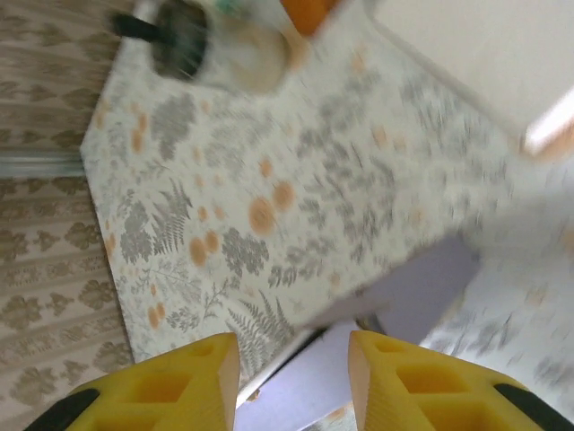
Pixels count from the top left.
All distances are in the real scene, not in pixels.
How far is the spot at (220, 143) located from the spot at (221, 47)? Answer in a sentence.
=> Between the spot at (220, 143) and the spot at (221, 47), the distance is 15.3cm.
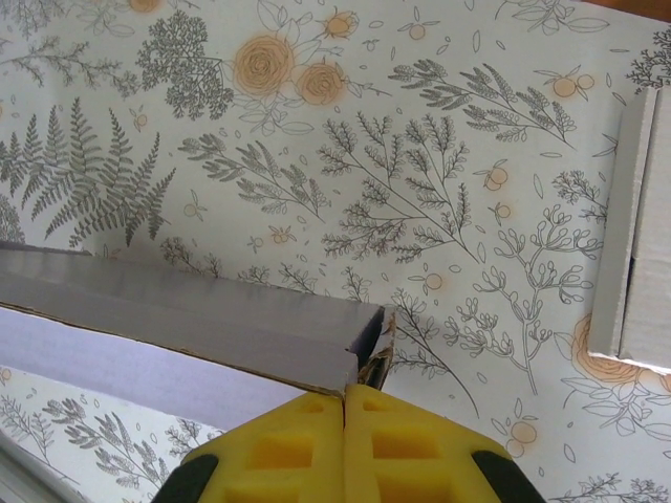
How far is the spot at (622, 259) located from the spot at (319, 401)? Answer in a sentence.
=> Between the spot at (622, 259) and the spot at (319, 401), the distance is 17.6cm.
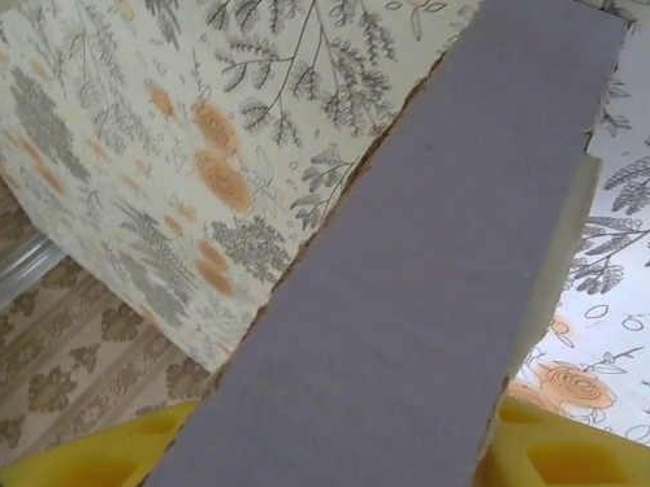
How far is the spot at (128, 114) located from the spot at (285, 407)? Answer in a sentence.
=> Between the spot at (128, 114) and the spot at (285, 407), the distance is 27.5cm.
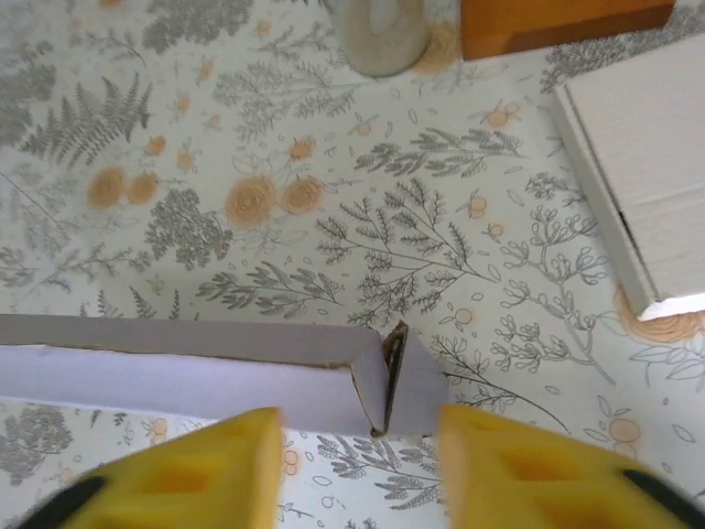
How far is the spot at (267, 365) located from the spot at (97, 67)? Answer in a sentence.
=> Between the spot at (267, 365) and the spot at (97, 67), the distance is 44.9cm.
